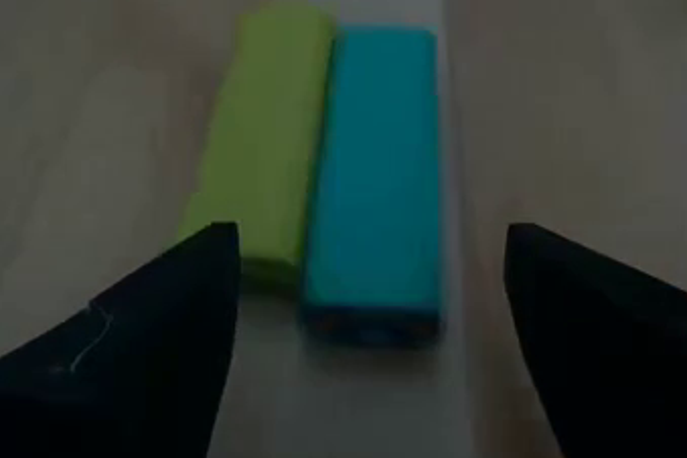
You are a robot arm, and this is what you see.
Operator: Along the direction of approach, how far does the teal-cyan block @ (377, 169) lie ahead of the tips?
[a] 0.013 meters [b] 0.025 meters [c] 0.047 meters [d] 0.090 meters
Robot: [b] 0.025 meters
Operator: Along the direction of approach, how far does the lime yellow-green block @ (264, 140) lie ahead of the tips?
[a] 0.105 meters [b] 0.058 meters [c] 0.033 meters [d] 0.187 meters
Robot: [c] 0.033 meters
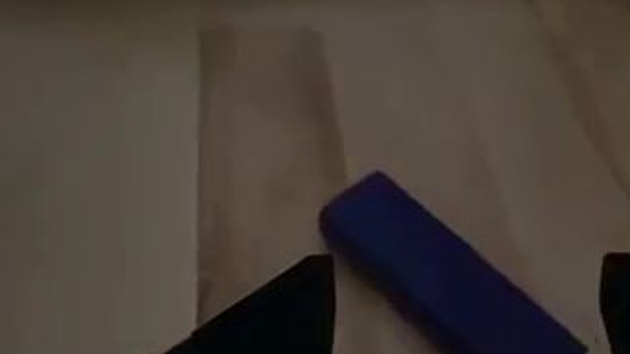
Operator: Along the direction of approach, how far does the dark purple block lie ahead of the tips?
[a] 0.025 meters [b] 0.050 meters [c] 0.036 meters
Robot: [b] 0.050 meters
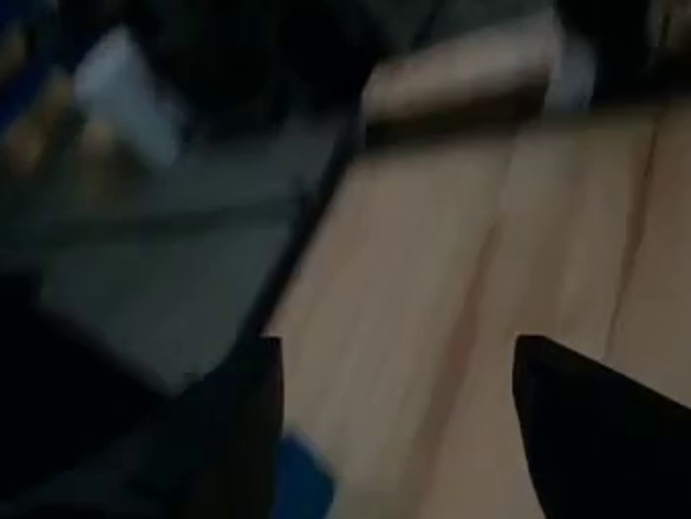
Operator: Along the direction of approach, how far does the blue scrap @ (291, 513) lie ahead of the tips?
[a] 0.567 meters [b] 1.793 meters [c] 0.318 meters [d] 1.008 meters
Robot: [c] 0.318 meters
